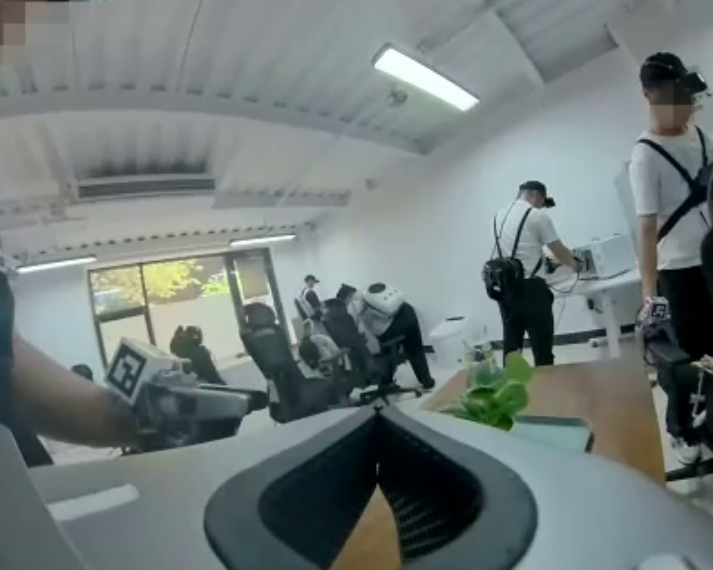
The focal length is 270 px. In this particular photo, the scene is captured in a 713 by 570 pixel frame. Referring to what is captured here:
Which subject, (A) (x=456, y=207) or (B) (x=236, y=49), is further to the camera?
(A) (x=456, y=207)

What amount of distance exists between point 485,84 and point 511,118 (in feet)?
1.56

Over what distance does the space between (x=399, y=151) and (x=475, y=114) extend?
40.37 inches

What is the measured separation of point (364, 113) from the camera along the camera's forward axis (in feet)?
8.12

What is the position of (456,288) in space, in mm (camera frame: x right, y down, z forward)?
(1273, 52, 3320)

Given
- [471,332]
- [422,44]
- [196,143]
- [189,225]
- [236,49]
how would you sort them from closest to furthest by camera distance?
[236,49]
[422,44]
[196,143]
[471,332]
[189,225]

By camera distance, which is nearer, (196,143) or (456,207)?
(196,143)

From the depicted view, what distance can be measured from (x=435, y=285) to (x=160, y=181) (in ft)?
11.29

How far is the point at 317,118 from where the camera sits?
2376 millimetres

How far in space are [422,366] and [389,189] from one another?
2647 mm

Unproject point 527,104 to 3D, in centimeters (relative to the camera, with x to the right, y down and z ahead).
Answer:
(179.2, -192.4, 223.1)

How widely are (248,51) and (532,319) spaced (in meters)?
2.62

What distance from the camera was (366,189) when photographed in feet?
14.29

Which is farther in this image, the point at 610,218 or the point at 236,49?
the point at 610,218

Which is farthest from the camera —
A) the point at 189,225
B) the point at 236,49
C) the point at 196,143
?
the point at 189,225

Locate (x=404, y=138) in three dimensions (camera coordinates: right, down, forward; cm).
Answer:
(58.7, -185.2, 313.8)

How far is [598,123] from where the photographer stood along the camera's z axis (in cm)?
175.3

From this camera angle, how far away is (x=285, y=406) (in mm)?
1670

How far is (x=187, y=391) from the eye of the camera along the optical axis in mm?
292

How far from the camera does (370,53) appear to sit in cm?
174.4

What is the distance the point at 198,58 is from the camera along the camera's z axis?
139.2 cm

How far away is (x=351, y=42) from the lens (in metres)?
1.60

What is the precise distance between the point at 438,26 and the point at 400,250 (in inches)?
111.78
